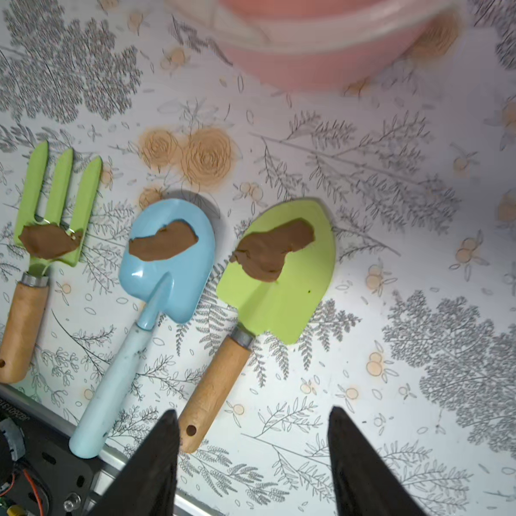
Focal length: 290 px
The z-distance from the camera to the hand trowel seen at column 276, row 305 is 21 cm.
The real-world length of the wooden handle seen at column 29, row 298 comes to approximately 8 cm.
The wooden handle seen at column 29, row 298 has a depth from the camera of 24 cm.
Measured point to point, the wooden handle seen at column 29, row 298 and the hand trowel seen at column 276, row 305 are 20 cm apart.
